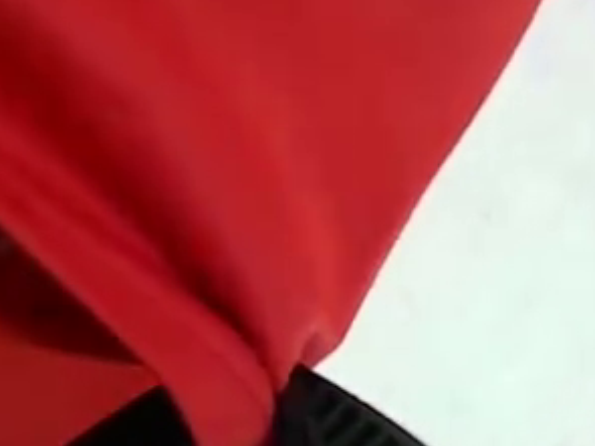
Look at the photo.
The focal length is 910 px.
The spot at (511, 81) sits 14.7 cm from the camera.
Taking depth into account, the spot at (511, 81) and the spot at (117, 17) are 6.2 cm apart.
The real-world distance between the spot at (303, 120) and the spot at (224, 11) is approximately 2.0 cm.
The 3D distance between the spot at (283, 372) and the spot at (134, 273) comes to 2.7 cm.
